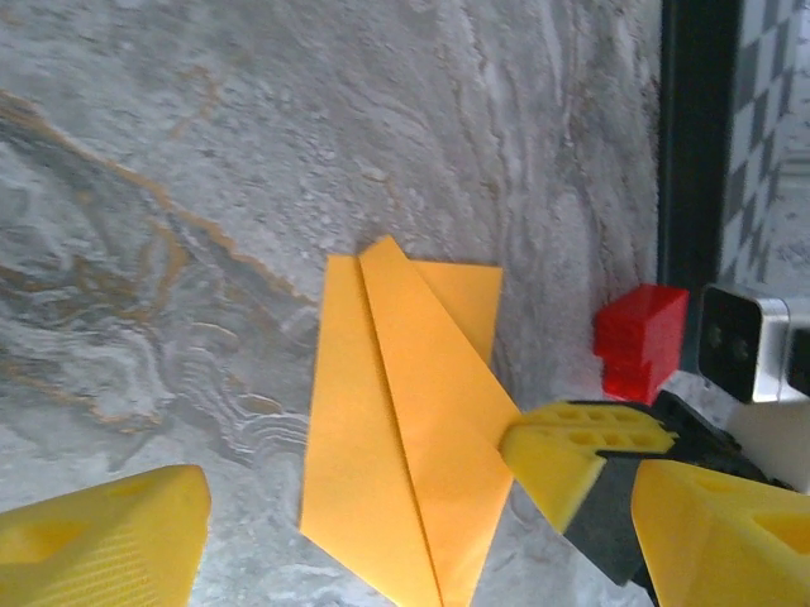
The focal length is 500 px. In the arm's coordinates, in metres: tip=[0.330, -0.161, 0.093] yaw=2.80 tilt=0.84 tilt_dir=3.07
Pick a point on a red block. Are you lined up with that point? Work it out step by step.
Red block: pixel (639, 329)
Going straight down, the gripper lands at: (223, 380)
Error right in the picture ≈ 0.249 m
Error up in the picture ≈ -0.034 m (as if seen from straight overhead; perspective puts the point's pixel above the landing spot)
Picture right, in the arm's axes = (cos(yaw), sin(yaw)) = (cos(2.80), sin(2.80)) = (-0.942, 0.335)
Picture up, in the arm's axes = (-sin(yaw), cos(yaw)) = (-0.335, -0.942)
Move = error right * picture right + error up * picture up = 0.249 * (-0.942, 0.335) + (-0.034) * (-0.335, -0.942) = (-0.223, 0.115) m
Goal = tip + move = (0.330, -0.161) + (-0.223, 0.115) = (0.107, -0.046) m
Length of the move = sqrt((-0.223)^2 + 0.115^2) = 0.251 m
Lined up (within 0.02 m)? 0.251 >= 0.02, so no
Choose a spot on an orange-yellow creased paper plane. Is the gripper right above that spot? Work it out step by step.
Orange-yellow creased paper plane: pixel (409, 479)
Going straight down, the gripper lands at: (223, 380)
Error right in the picture ≈ 0.072 m
Error up in the picture ≈ -0.066 m
Picture right, in the arm's axes = (cos(yaw), sin(yaw)) = (cos(2.80), sin(2.80)) = (-0.942, 0.335)
Picture up, in the arm's axes = (-sin(yaw), cos(yaw)) = (-0.335, -0.942)
Move = error right * picture right + error up * picture up = 0.072 * (-0.942, 0.335) + (-0.066) * (-0.335, -0.942) = (-0.046, 0.086) m
Goal = tip + move = (0.330, -0.161) + (-0.046, 0.086) = (0.284, -0.075) m
Length of the move = sqrt((-0.046)^2 + 0.086^2) = 0.098 m
Lined up (within 0.02 m)? 0.098 >= 0.02, so no
